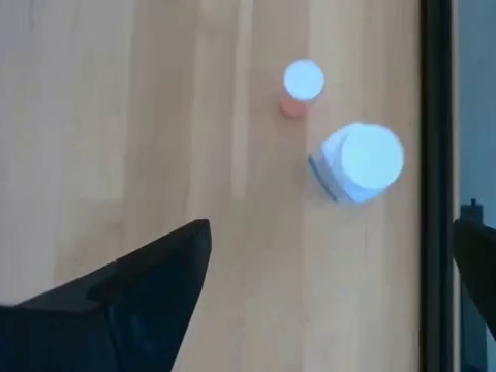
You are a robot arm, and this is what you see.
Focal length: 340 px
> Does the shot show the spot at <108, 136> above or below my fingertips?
above
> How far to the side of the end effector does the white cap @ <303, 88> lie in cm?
left by 0.6
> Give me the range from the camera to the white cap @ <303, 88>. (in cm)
21.7
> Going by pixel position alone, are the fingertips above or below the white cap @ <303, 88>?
below
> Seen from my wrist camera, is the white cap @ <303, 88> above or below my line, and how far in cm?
up by 3.8
